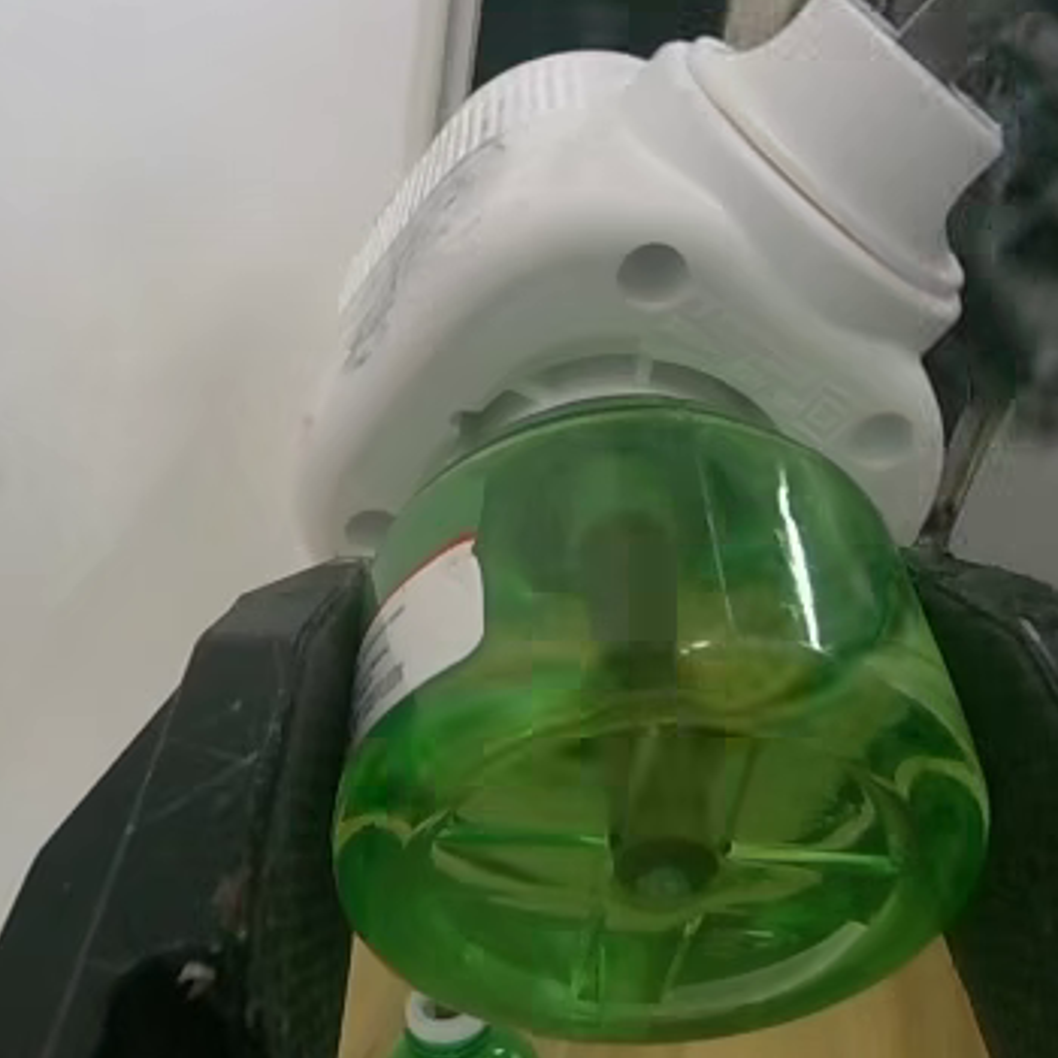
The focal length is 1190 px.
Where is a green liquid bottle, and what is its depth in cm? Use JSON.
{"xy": [663, 790], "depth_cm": 7.1}
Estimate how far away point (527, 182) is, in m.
0.09
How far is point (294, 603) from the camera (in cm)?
8.2
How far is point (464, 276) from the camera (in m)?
0.09
